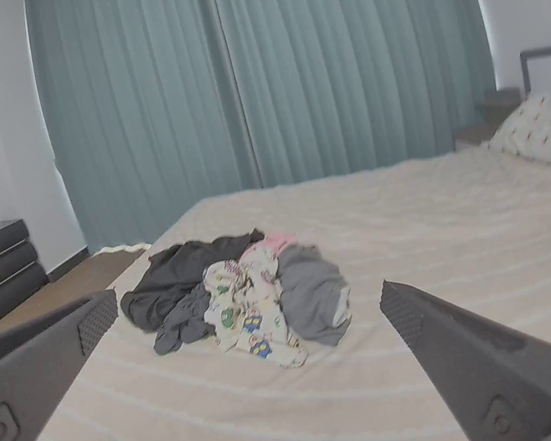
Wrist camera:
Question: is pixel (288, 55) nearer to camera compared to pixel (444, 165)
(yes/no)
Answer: No.

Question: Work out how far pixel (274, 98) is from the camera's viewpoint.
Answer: Roughly 5.2 feet from the viewpoint.

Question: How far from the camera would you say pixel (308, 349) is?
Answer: Around 1.7 feet.

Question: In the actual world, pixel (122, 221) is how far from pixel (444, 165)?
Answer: Close to 7.3 feet.

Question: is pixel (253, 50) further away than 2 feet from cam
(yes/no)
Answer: Yes.

